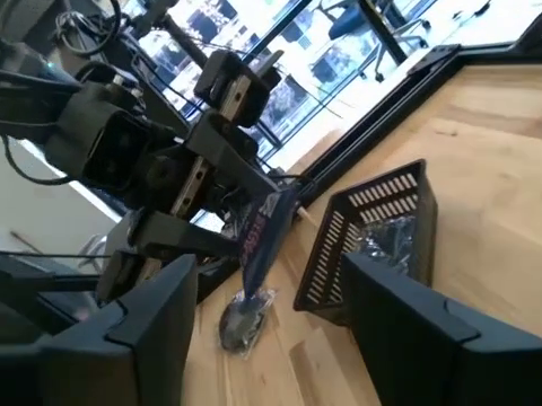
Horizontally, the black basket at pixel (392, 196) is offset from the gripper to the right.
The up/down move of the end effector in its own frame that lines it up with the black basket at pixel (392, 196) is 2.8 inches down.
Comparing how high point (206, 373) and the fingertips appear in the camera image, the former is lower.
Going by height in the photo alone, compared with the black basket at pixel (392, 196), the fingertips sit lower.
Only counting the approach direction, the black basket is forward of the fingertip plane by 10.3 inches.
